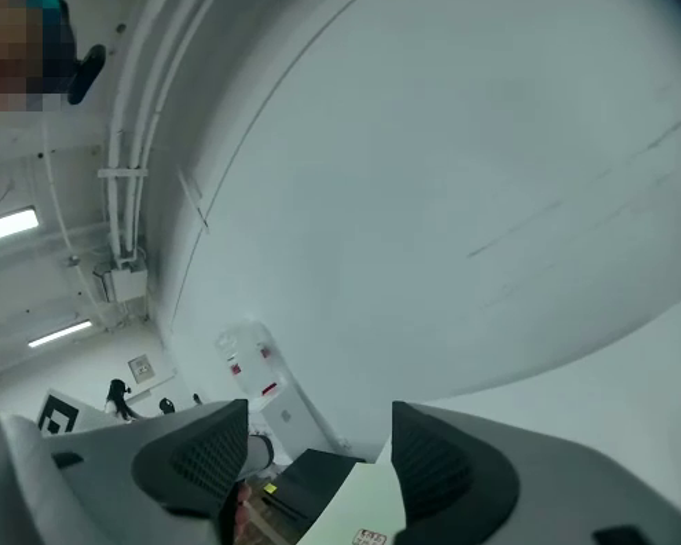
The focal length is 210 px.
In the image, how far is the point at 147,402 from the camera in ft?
8.682

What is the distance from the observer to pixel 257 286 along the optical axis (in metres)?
1.112

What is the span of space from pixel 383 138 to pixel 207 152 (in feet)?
3.884

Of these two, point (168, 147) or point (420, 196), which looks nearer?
point (420, 196)

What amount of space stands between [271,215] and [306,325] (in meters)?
0.560

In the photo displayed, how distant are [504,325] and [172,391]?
17.421ft

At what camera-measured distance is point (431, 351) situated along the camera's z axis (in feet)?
2.301

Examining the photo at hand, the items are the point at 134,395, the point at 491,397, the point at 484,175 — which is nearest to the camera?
the point at 491,397

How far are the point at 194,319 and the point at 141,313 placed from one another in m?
3.081

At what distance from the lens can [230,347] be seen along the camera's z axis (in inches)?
41.09

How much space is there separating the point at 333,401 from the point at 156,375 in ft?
14.921

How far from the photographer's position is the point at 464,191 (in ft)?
1.817

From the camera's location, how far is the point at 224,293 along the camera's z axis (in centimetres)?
133.4

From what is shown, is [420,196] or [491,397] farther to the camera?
[420,196]

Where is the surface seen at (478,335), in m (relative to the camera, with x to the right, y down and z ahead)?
(0.454, 0.192, 0.604)

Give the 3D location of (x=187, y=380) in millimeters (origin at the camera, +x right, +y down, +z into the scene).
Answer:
(-2746, 1907, 2847)

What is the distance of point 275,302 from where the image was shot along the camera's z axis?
3.481 ft

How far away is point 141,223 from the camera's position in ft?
6.682

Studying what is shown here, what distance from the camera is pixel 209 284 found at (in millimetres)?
1429

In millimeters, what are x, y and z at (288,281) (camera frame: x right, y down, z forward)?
(-252, 41, 983)

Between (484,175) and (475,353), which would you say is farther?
(475,353)

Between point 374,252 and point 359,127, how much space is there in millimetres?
441

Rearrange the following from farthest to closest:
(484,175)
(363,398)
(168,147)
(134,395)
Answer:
(134,395), (168,147), (363,398), (484,175)
